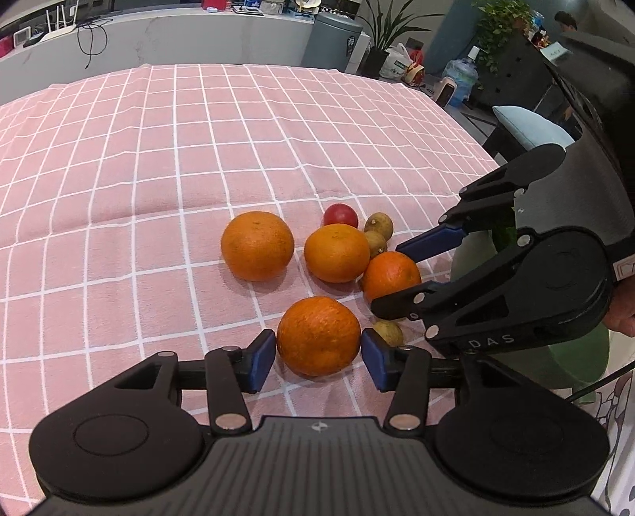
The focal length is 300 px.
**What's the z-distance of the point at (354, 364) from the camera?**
177 millimeters from the camera.

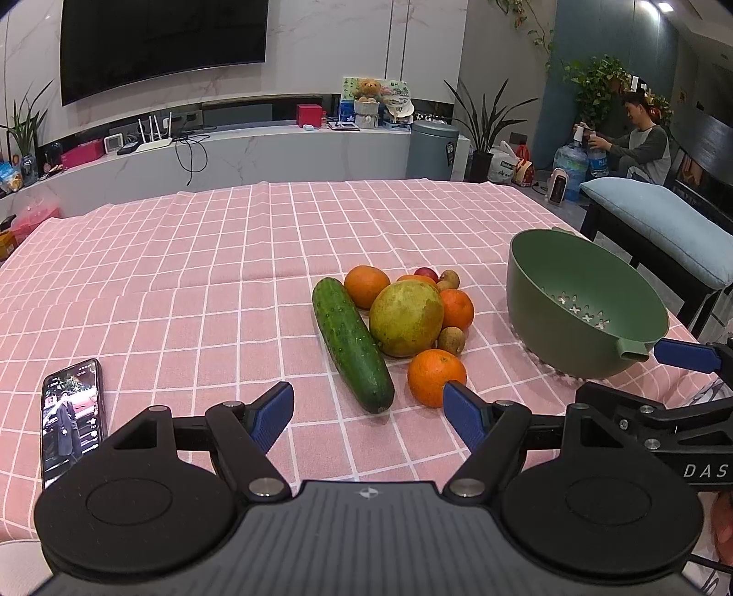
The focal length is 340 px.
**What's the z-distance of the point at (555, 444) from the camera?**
85 millimeters from the camera.

